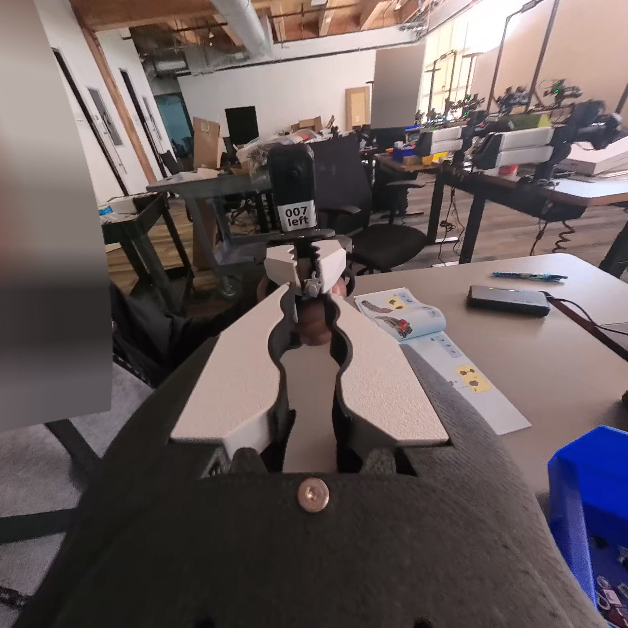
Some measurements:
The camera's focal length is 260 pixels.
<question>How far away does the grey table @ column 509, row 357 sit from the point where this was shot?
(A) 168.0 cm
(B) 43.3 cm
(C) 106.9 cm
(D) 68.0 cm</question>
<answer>B</answer>
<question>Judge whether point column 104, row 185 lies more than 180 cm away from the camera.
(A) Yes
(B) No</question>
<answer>A</answer>
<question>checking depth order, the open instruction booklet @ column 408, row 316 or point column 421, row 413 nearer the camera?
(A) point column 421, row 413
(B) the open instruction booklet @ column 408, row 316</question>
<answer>A</answer>
